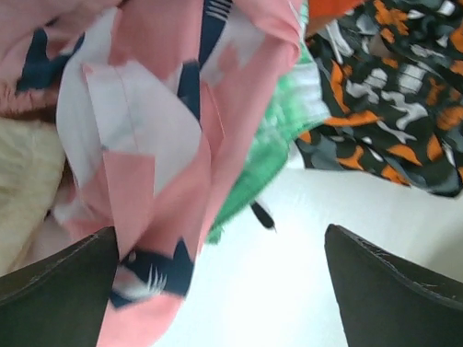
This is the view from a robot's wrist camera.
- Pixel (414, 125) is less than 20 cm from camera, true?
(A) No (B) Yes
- A
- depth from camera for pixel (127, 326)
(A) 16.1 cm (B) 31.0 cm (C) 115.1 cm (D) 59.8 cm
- A
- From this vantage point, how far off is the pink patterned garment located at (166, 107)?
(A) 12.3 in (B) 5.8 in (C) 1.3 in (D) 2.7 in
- B
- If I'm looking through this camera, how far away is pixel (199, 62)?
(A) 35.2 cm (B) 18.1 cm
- B
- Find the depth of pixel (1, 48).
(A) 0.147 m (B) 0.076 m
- A
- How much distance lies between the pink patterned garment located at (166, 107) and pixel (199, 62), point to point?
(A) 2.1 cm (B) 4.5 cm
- B
